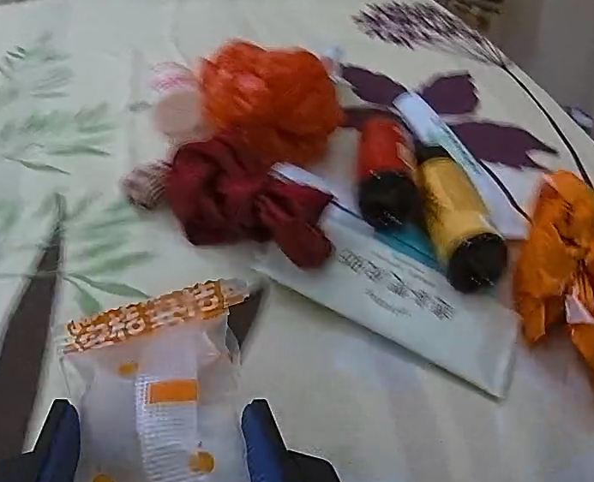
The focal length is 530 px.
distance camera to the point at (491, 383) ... 0.155 metres
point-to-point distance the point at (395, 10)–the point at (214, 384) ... 0.381 metres
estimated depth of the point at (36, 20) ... 0.354 metres
